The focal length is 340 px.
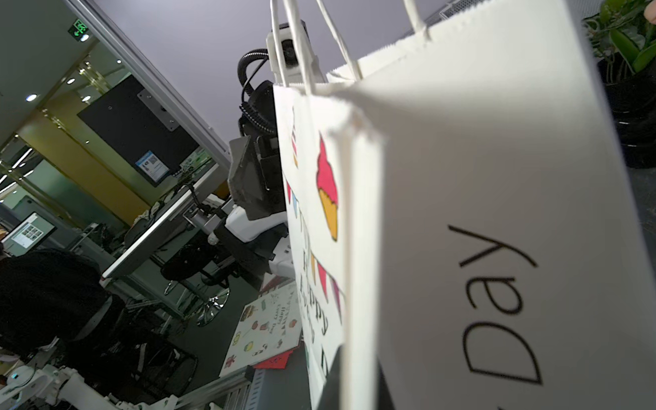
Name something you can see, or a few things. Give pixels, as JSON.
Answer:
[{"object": "bag", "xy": [492, 246]}]

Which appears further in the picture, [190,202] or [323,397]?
[190,202]

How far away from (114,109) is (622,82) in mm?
1045

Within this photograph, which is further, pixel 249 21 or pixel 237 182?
pixel 249 21

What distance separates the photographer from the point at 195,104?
2.565 feet

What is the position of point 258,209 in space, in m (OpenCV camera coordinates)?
(-0.061, 0.002, 0.311)

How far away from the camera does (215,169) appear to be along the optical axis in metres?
0.907

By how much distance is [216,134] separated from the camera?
2.690ft

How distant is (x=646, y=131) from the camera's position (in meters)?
0.515

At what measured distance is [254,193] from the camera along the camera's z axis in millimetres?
304

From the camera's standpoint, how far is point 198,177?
3.087 ft

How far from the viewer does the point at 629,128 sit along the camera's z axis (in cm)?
52.5

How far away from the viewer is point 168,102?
754 mm

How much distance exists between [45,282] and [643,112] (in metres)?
2.985

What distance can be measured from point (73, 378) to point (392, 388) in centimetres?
107.5

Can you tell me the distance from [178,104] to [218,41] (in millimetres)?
168

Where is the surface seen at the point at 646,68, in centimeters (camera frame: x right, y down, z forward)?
(48.1, -19.1, 45.8)
